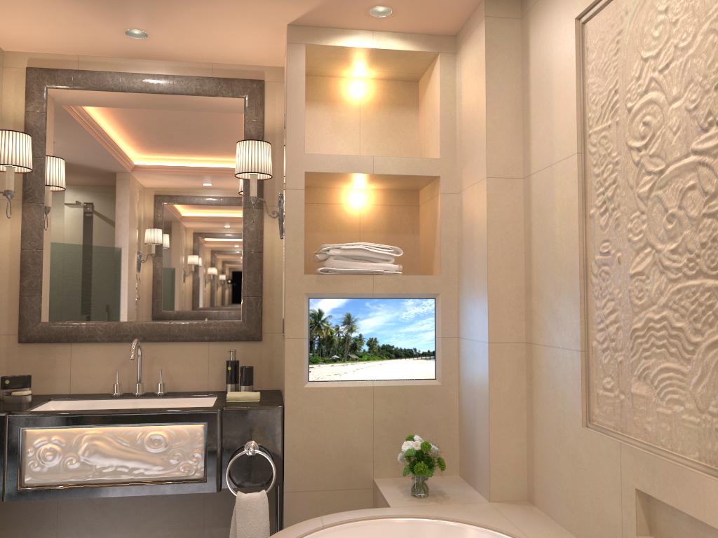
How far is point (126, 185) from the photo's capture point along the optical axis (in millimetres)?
3022

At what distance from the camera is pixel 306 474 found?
8.59ft

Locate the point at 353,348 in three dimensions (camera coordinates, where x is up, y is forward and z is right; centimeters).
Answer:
(-34, 269, -2)

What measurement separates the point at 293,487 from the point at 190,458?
0.44 meters

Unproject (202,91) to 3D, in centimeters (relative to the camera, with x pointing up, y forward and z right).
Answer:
(88, 309, -78)

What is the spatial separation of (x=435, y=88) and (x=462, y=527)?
6.14 feet

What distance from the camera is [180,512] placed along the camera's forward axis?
287 cm

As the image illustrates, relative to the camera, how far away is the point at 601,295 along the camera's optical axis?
191cm

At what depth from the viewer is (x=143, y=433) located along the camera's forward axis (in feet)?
8.21

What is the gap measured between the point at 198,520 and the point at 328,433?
0.81m

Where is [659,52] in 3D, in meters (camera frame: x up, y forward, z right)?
(0.57, 1.64, 0.79)

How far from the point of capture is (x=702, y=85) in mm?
1476

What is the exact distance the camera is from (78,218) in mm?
2981

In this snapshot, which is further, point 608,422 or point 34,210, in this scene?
point 34,210

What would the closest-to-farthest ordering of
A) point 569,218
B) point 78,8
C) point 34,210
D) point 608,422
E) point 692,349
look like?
1. point 692,349
2. point 608,422
3. point 569,218
4. point 78,8
5. point 34,210

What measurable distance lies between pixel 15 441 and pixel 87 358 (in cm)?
62

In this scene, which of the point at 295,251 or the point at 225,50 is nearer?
the point at 295,251

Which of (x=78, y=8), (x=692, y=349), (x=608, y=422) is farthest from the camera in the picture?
(x=78, y=8)

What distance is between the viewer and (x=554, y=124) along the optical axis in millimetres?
2173

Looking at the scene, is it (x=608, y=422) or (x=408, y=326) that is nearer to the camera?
(x=608, y=422)

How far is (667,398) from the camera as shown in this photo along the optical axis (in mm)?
1593

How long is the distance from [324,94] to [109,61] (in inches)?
42.0

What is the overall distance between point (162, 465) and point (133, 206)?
4.10 feet
